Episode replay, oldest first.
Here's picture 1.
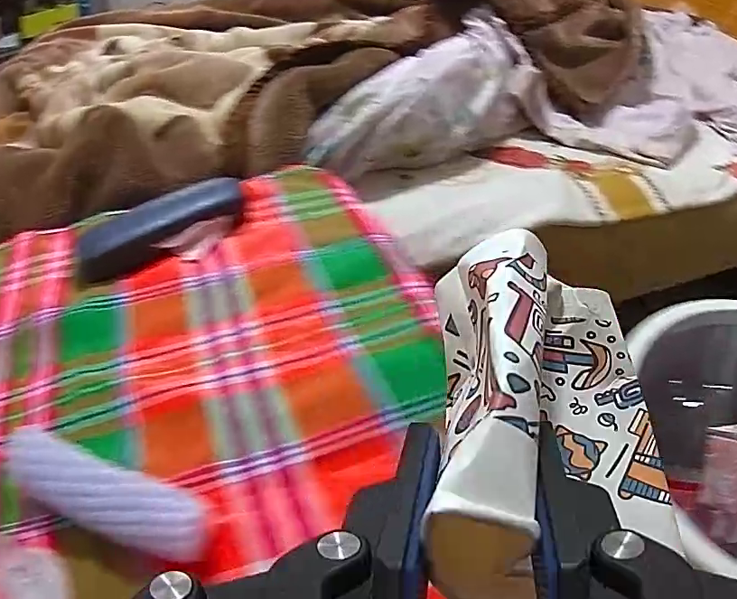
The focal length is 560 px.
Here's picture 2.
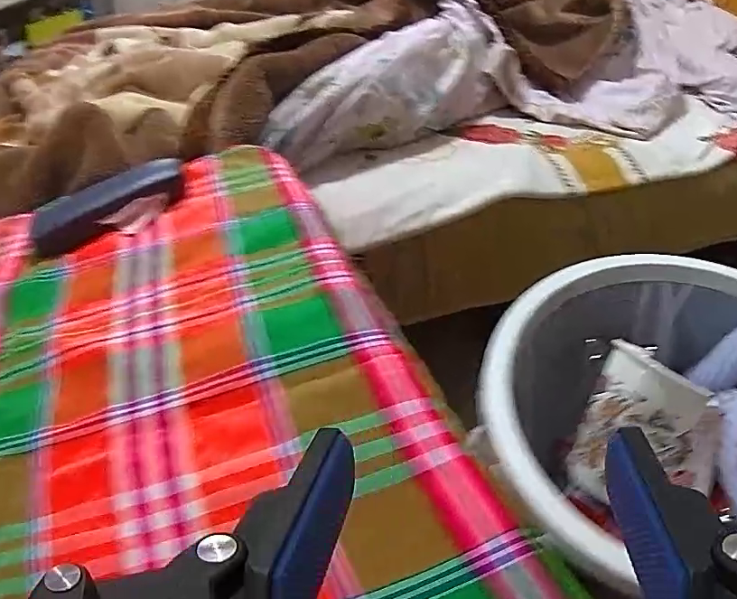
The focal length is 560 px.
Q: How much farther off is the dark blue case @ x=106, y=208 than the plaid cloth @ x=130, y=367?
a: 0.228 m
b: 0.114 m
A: b
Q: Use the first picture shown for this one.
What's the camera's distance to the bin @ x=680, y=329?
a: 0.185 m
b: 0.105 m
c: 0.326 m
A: c
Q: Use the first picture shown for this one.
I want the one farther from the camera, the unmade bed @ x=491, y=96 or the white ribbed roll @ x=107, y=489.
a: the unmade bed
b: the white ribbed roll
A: a
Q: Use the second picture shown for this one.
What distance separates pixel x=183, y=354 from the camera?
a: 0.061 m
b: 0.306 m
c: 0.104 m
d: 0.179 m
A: b
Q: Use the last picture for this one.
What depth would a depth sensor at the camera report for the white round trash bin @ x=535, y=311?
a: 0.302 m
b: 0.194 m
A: a
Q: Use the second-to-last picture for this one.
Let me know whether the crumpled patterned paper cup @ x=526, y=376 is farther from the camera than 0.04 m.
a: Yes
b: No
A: a
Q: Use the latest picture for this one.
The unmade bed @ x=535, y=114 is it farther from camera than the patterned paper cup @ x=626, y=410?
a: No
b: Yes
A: b
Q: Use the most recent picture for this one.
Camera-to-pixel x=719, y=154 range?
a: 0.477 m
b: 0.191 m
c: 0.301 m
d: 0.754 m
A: d
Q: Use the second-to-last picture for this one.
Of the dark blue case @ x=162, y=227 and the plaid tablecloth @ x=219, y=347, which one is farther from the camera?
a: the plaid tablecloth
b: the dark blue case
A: b
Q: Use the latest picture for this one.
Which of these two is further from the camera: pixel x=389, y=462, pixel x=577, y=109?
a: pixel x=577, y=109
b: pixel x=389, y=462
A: a
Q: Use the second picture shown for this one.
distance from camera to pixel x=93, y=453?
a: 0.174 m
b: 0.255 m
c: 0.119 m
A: b
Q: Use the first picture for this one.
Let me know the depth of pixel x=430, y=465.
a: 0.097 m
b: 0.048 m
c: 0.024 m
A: a
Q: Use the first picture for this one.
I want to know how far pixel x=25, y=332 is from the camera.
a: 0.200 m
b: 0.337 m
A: b
